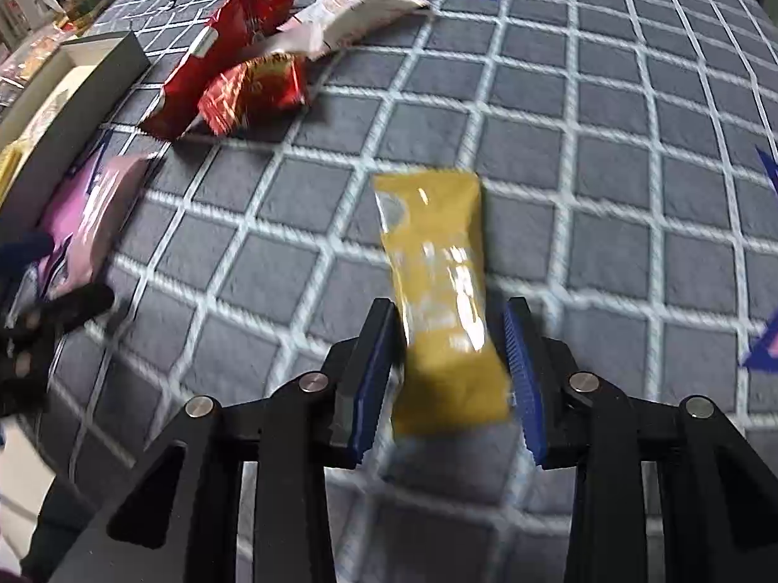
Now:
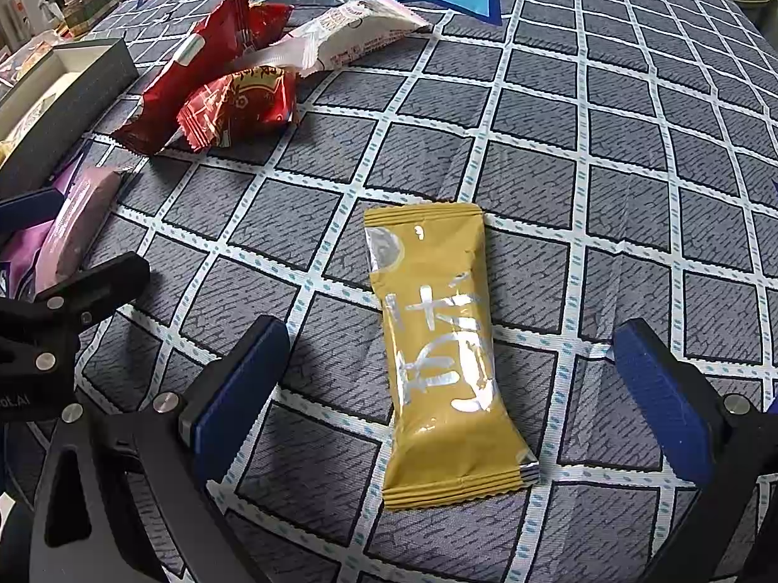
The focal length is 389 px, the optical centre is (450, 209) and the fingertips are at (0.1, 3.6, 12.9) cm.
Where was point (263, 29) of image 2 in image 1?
[270, 15]
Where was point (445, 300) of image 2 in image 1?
[445, 256]
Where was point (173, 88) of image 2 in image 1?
[191, 80]
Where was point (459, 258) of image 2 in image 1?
[457, 219]
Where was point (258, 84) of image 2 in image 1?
[271, 71]
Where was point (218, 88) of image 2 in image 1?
[233, 77]
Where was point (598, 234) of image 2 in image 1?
[584, 196]
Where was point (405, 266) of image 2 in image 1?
[410, 227]
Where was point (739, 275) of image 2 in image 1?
[718, 234]
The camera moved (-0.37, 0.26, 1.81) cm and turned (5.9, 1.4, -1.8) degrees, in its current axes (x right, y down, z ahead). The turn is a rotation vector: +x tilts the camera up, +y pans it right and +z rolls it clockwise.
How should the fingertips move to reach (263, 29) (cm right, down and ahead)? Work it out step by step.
Same point in image 1: (270, 15)
Lens distortion: too large to triangulate
Depth ≈ 18.3 cm
Right of the camera ≈ -10.5 cm
Down from the camera ≈ -10.1 cm
Offset = (right, down, depth) - fingertips = (-10.5, -10.1, 18.3) - (0.1, 3.6, 12.9) = (-10.6, -13.7, 5.4) cm
Would the fingertips close on that exact spot? no
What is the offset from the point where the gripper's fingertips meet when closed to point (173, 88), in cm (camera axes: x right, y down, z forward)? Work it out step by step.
Same point in image 1: (191, 80)
Lens distortion: too large to triangulate
Depth ≈ 13.8 cm
Right of the camera ≈ -12.6 cm
Down from the camera ≈ -5.5 cm
Offset = (right, down, depth) - fingertips = (-12.6, -5.5, 13.8) - (0.1, 3.6, 12.9) = (-12.7, -9.1, 0.9) cm
Would the fingertips close on that exact spot? no
